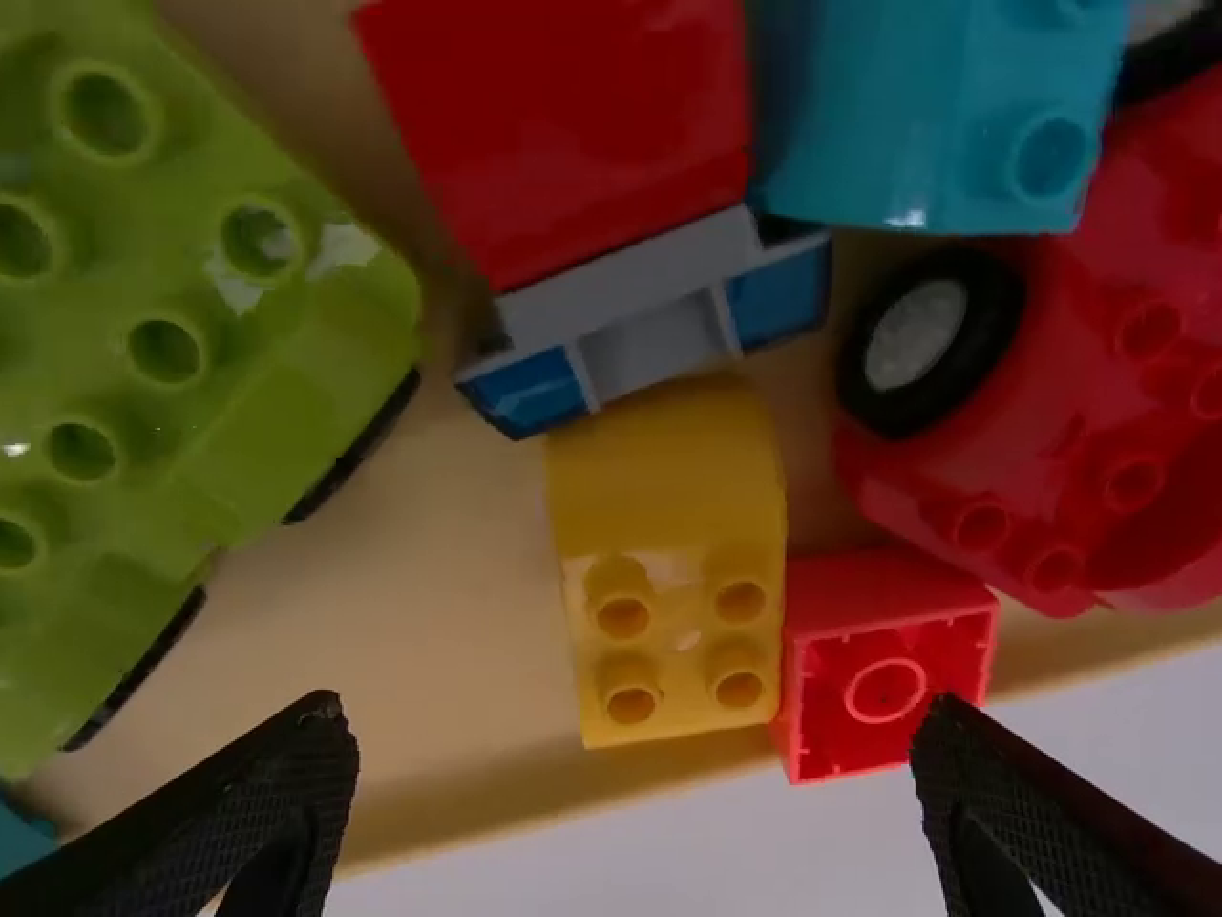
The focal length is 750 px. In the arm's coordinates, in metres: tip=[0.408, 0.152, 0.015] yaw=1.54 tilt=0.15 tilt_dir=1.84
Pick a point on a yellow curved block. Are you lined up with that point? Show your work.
Yellow curved block: at (671, 562)
Spot straight below the gripper: (616, 662)
Offset right in the image ~ 0.009 m
Offset up in the image ~ 0.015 m
Image right, in the arm's axes = (cos(yaw), sin(yaw)) = (cos(1.54), sin(1.54)) = (0.031, 1.000)
Image up, in the arm's axes = (-sin(yaw), cos(yaw)) = (-1.000, 0.031)
Move = offset right * image right + offset up * image up = 0.009 * (0.031, 1.000) + 0.015 * (-1.000, 0.031) = (-0.015, 0.009) m
Target = tip + move = (0.408, 0.152) + (-0.015, 0.009) = (0.393, 0.161) m
Distance to move = sqrt((-0.015)**2 + 0.009**2) = 0.017 m
Lined up (within 0.02 m)? 0.017 < 0.02, so yes
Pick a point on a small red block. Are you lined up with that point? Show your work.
Small red block: at (886, 665)
Spot straight below the gripper: (616, 662)
Offset right in the image ~ 0.043 m
Offset up in the image ~ -0.006 m
Image right, in the arm's axes = (cos(yaw), sin(yaw)) = (cos(1.54), sin(1.54)) = (0.031, 1.000)
Image up, in the arm's axes = (-sin(yaw), cos(yaw)) = (-1.000, 0.031)
Move = offset right * image right + offset up * image up = 0.043 * (0.031, 1.000) + (-0.006) * (-1.000, 0.031) = (0.007, 0.043) m
Target = tip + move = (0.408, 0.152) + (0.007, 0.043) = (0.415, 0.195) m
Distance to move = sqrt(0.007**2 + 0.043**2) = 0.044 m
Lined up (within 0.02 m)? 0.044 >= 0.02, so no
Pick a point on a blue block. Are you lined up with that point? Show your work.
Blue block: at (955, 117)
Spot straight below the gripper: (616, 662)
Offset right in the image ~ 0.033 m
Offset up in the image ~ 0.071 m
Image right, in the arm's axes = (cos(yaw), sin(yaw)) = (cos(1.54), sin(1.54)) = (0.031, 1.000)
Image up, in the arm's axes = (-sin(yaw), cos(yaw)) = (-1.000, 0.031)
Move = offset right * image right + offset up * image up = 0.033 * (0.031, 1.000) + 0.071 * (-1.000, 0.031) = (-0.070, 0.035) m
Target = tip + move = (0.408, 0.152) + (-0.070, 0.035) = (0.338, 0.187) m
Distance to move = sqrt((-0.070)**2 + 0.035**2) = 0.078 m
Lined up (within 0.02 m)? 0.078 >= 0.02, so no
